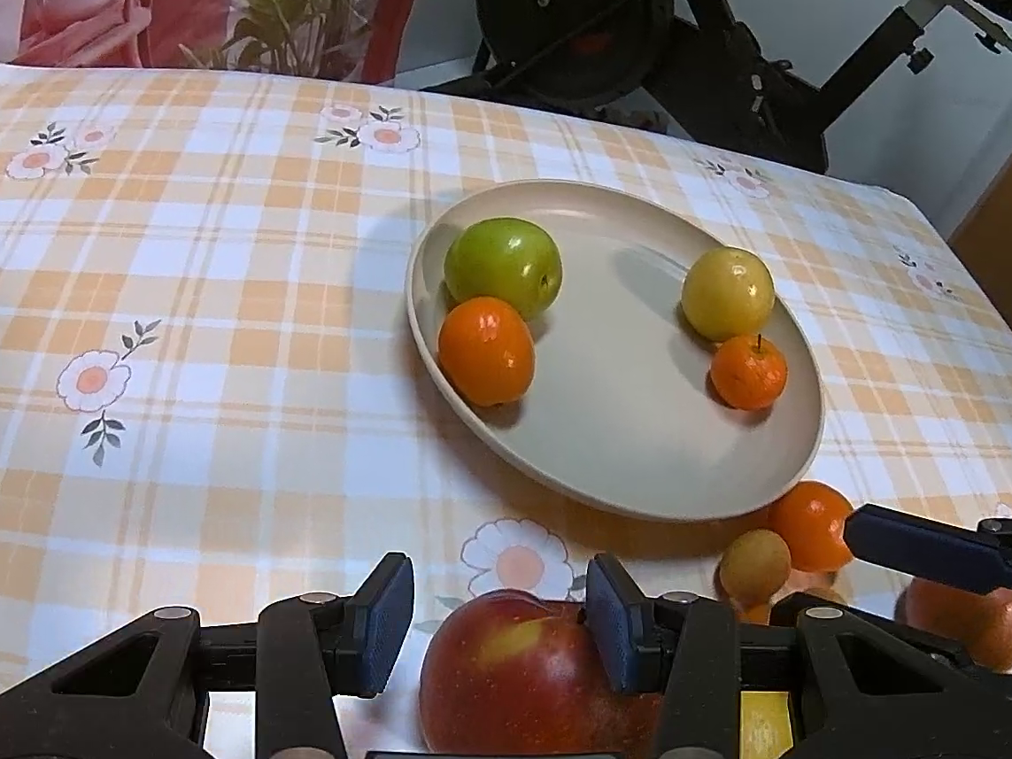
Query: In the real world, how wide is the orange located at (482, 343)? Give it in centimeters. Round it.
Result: approximately 4 centimeters
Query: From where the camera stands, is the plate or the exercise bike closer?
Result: the plate
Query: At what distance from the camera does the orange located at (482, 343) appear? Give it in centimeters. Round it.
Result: approximately 24 centimeters
